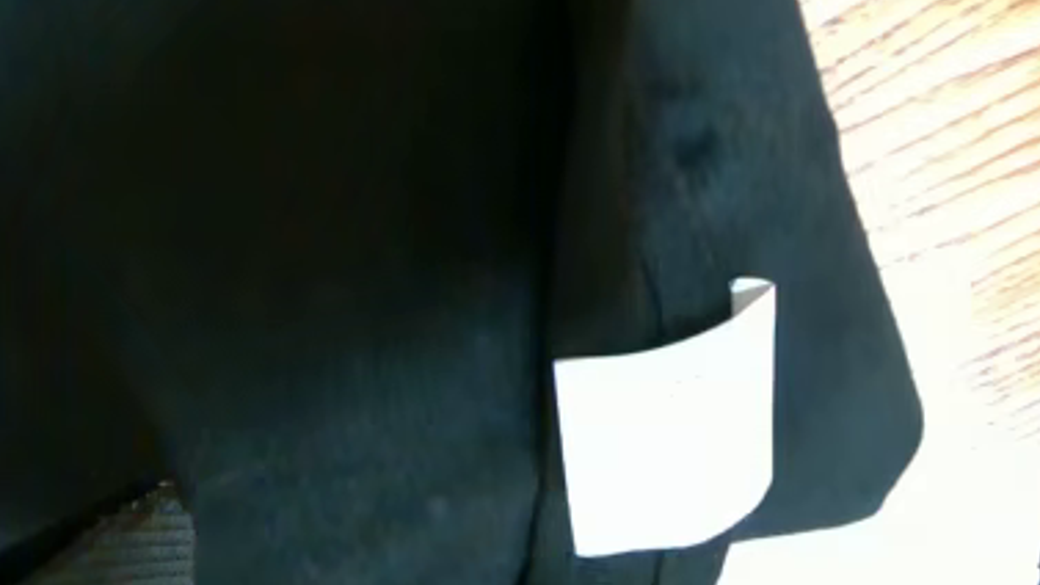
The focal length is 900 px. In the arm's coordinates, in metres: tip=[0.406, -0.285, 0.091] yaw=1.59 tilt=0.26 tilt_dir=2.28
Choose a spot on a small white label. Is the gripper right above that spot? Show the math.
Small white label: pixel (663, 409)
Where the gripper would land: (526, 253)
Error right in the image ≈ 0.027 m
Error up in the image ≈ -0.035 m
Image right, in the arm's axes = (cos(yaw), sin(yaw)) = (cos(1.59), sin(1.59)) = (-0.019, 1.000)
Image up, in the arm's axes = (-sin(yaw), cos(yaw)) = (-1.000, -0.019)
Move = error right · image right + error up · image up = 0.027 · (-0.019, 1.000) + (-0.035) · (-1.000, -0.019) = (0.034, 0.028) m
New position = tip + move = (0.406, -0.285) + (0.034, 0.028) = (0.440, -0.257) m
Length of the move = √(0.034² + 0.028²) = 0.044 m
Lined up (within 0.02 m)? 0.044 ≥ 0.02, so no
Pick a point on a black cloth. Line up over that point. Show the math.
Black cloth: pixel (282, 117)
Where the gripper would land: (526, 253)
Error right in the image ≈ -0.044 m
Error up in the image ≈ 0.029 m
Image right, in the arm's axes = (cos(yaw), sin(yaw)) = (cos(1.59), sin(1.59)) = (-0.019, 1.000)
Image up, in the arm's axes = (-sin(yaw), cos(yaw)) = (-1.000, -0.019)
Move = error right · image right + error up · image up = -0.044 · (-0.019, 1.000) + 0.029 · (-1.000, -0.019) = (-0.028, -0.045) m
New position = tip + move = (0.406, -0.285) + (-0.028, -0.045) = (0.378, -0.330) m
Length of the move = √((-0.028)² + (-0.045)²) = 0.053 m
Lined up before the move (within 0.02 m)? 0.053 ≥ 0.02, so no
